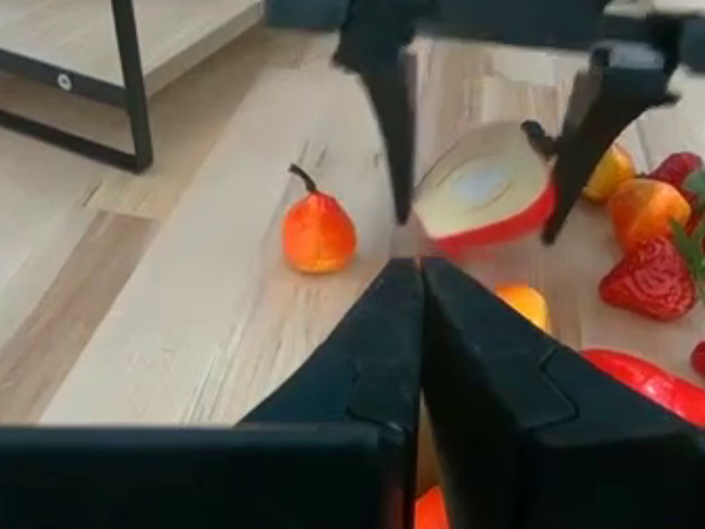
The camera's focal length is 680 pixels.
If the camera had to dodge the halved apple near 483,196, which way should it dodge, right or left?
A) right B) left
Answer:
B)
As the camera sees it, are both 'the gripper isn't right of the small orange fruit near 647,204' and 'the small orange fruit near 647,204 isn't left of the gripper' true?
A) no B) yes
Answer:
B)
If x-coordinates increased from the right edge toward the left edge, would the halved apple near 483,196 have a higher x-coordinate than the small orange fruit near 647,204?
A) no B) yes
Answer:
B)
